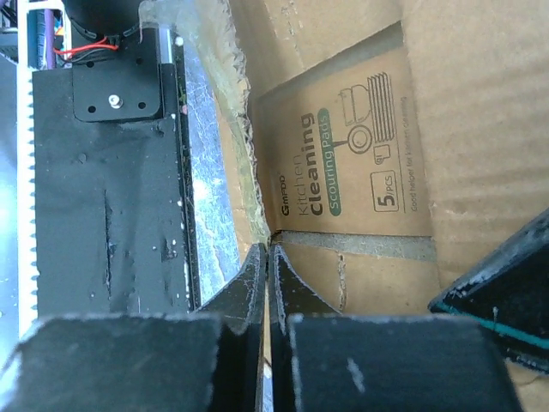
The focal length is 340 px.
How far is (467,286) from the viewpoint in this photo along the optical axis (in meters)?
0.089

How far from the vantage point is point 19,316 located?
0.251 metres

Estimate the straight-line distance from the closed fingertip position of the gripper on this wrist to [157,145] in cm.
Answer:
17.7

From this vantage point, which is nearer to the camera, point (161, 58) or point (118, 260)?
point (118, 260)

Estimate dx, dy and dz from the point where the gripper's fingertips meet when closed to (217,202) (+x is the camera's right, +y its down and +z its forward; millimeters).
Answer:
(-44, -25, 129)

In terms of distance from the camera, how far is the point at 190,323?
0.034 meters

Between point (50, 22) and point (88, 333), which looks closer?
point (88, 333)

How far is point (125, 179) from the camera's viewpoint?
27.3 centimetres

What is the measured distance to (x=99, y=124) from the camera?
0.277m

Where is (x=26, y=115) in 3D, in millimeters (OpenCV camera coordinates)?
(-205, -76, 275)

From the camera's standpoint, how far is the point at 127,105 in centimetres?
27.6

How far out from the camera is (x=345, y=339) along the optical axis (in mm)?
33

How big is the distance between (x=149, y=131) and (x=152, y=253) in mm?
102

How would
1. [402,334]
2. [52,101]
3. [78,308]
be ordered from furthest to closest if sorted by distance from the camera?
[52,101] > [78,308] > [402,334]

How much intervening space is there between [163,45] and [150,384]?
32.2 centimetres

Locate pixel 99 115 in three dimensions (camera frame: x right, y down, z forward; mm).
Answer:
(-142, -75, 273)

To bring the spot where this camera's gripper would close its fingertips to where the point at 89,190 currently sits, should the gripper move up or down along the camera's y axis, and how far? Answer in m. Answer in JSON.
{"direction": "up", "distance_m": 0.033}

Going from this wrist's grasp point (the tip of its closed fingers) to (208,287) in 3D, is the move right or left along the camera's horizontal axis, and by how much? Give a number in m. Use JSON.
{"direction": "left", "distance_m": 0.050}

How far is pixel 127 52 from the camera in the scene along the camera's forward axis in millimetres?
283

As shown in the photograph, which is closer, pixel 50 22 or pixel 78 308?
pixel 78 308

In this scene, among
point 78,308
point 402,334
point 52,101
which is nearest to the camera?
point 402,334

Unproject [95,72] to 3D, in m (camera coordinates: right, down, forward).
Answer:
(-0.149, -0.112, 0.279)

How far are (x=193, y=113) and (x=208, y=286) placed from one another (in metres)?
0.146

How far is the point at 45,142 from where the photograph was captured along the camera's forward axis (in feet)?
0.889

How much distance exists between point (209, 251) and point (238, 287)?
18.0 cm

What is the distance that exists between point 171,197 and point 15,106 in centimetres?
15.2
